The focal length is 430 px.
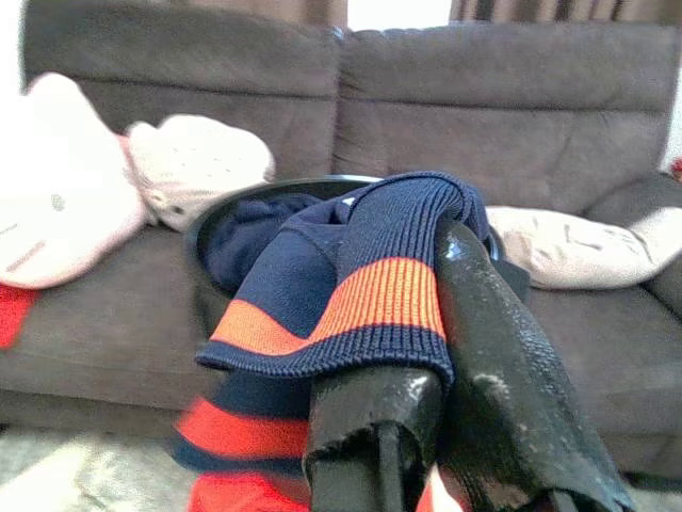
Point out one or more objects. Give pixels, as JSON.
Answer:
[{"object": "navy garment", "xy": [352, 267]}]

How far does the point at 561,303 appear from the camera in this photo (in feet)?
2.627

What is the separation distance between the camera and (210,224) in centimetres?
43.8

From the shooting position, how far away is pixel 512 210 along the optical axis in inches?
34.13

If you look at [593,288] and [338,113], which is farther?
[338,113]

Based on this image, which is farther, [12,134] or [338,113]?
[338,113]

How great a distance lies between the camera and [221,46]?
106.2 cm

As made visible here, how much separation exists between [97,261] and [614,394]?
954 millimetres

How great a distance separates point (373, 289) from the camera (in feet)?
0.209

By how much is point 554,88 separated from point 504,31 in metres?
0.185

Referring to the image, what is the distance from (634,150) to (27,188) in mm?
1300

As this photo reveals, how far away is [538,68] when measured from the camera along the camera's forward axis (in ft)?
3.435

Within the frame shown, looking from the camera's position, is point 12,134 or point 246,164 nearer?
point 12,134

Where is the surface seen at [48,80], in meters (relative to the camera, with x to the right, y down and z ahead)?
(-0.606, -0.343, 0.873)

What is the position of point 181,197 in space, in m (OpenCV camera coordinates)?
(-0.340, -0.106, 0.893)

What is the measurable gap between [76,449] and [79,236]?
20.74 inches

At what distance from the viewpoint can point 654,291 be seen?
84.1 centimetres

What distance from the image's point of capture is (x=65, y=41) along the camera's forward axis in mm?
1067
